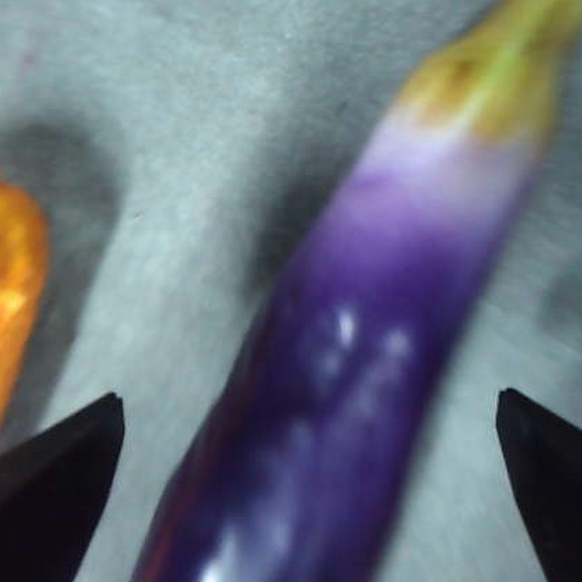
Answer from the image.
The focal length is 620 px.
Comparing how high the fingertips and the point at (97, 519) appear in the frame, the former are higher.
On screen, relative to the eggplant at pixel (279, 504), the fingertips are higher.
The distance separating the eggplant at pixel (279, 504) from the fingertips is 0.019 metres.
